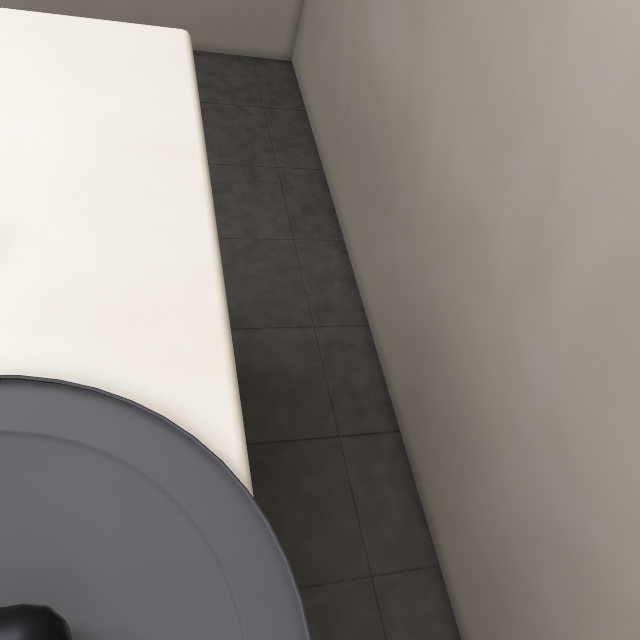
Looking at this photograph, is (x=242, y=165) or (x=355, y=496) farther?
(x=242, y=165)

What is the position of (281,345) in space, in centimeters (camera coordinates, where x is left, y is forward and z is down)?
(9.3, 145.8, 6.2)

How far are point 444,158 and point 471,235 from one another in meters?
0.186

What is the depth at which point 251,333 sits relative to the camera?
4.786ft

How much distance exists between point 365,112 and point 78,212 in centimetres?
111.0

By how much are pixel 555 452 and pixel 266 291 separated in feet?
2.837

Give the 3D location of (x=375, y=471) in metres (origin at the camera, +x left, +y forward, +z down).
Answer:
(-0.122, 1.318, 0.332)

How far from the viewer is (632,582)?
2.461 feet

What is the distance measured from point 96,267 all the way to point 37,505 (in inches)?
8.83

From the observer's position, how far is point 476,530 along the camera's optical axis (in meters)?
1.092

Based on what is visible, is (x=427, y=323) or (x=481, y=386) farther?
(x=427, y=323)

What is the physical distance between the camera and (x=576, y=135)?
2.707 ft

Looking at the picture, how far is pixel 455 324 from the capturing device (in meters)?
1.145

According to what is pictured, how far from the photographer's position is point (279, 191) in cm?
178.4

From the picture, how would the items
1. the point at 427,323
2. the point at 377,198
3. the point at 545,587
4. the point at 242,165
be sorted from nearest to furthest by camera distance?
the point at 545,587 → the point at 427,323 → the point at 377,198 → the point at 242,165

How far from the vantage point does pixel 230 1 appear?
6.573ft

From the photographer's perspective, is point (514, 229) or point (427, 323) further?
point (427, 323)

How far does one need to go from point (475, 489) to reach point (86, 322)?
2.655 feet

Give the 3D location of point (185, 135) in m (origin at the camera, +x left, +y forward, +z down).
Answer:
(0.156, 0.696, -0.213)

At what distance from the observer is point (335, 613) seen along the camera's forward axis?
112.7 cm

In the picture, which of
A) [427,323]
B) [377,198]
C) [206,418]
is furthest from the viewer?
[377,198]

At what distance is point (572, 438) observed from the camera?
847 mm
